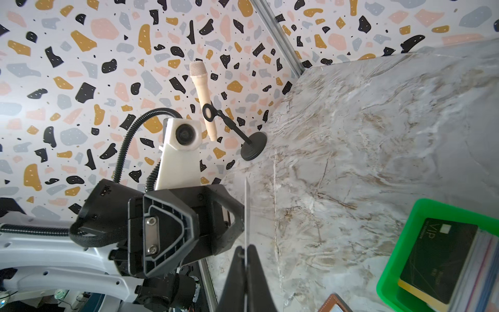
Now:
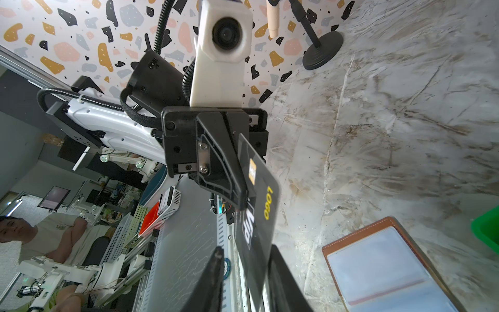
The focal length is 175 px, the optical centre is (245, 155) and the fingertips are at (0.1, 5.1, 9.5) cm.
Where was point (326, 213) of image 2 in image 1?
[285, 305]
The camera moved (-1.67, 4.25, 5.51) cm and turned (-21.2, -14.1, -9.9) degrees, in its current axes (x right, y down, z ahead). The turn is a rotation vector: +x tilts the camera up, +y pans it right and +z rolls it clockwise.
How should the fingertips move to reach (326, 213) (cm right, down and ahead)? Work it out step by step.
Same point in image 1: (285, 305)
Lens distortion: small, but non-square pixels can throw off triangulation
Estimated depth ≈ 29.3 cm
Right of the camera ≈ 13.4 cm
Down from the camera ≈ 9.2 cm
Offset = (right, down, depth) - fingertips = (13.4, 9.2, 29.3) - (0.1, 5.1, 9.5) = (13.3, 4.1, 19.8) cm
Between the fingers? no
